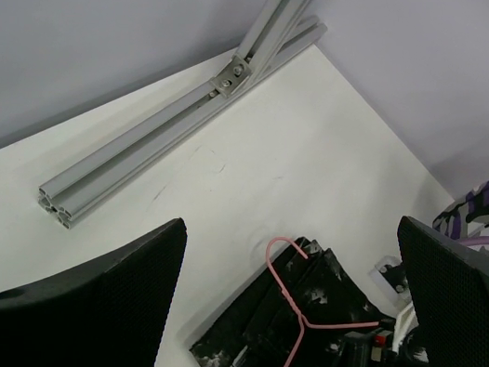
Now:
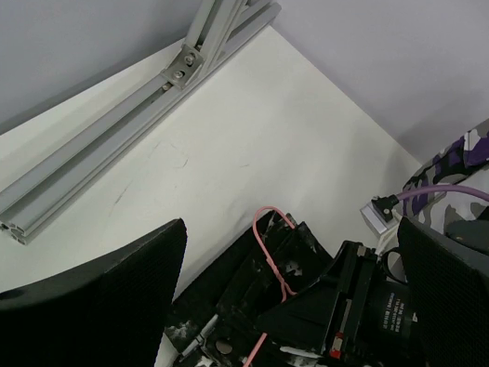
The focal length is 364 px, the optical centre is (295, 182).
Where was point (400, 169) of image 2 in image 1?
[431, 202]
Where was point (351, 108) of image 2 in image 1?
[387, 133]
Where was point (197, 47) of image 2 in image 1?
[247, 59]
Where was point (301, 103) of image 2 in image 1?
[338, 123]
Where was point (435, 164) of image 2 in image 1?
[468, 202]
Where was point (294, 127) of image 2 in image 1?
[329, 146]
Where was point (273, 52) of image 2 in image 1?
[317, 71]
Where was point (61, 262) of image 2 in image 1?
[98, 250]
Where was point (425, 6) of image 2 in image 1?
[473, 41]
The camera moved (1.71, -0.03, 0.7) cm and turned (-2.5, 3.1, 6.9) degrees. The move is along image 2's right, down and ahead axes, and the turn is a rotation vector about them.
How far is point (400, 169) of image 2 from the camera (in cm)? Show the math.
In image 1: (431, 202)
Lens distortion: small
Without the rotation = (431, 202) rotated by (2.5, -3.1, -6.9) degrees = (409, 171)
Shift in x = 409 - 400 = 9 px, too small to triangulate
Estimated depth: about 74.4 cm
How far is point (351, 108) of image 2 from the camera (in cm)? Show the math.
In image 1: (387, 133)
Lens distortion: small
Without the rotation = (387, 133) rotated by (2.5, -3.1, -6.9) degrees = (360, 108)
Shift in x = 360 - 351 = 9 px, too small to triangulate
Estimated depth: about 75.6 cm
